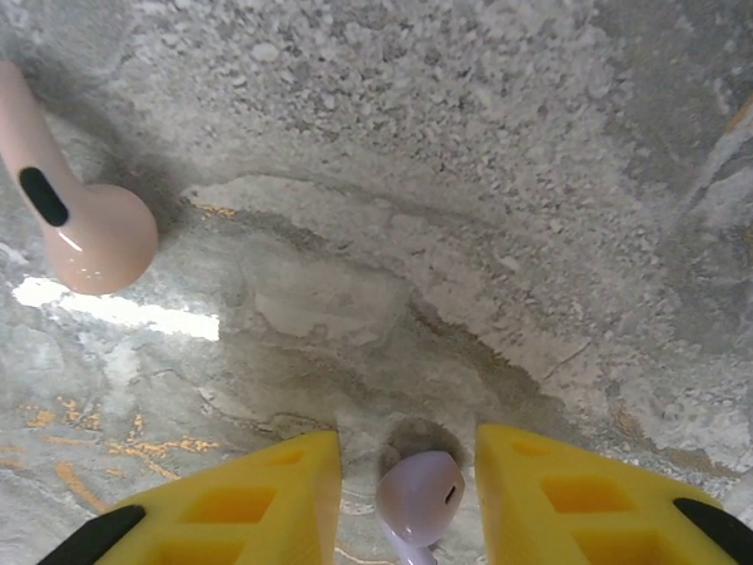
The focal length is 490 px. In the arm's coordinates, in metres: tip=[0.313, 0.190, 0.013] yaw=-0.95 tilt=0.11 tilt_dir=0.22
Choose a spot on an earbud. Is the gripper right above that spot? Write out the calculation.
Earbud: pixel (419, 495)
Going straight down, the gripper lands at: (408, 450)
Offset right in the picture ~ 0.002 m
Offset up in the picture ~ -0.004 m
Picture right, in the arm's axes = (cos(yaw), sin(yaw)) = (cos(-0.95), sin(-0.95)) = (0.582, -0.813)
Picture up, in the arm's axes = (-sin(yaw), cos(yaw)) = (0.813, 0.582)
Move = offset right * picture right + offset up * picture up = 0.002 * (0.582, -0.813) + (-0.004) * (0.813, 0.582) = (-0.002, -0.004) m
Target = tip + move = (0.313, 0.190) + (-0.002, -0.004) = (0.311, 0.186) m
Distance to move = sqrt((-0.002)**2 + (-0.004)**2) = 0.004 m
Lined up (within 0.02 m)? 0.004 < 0.02, so yes
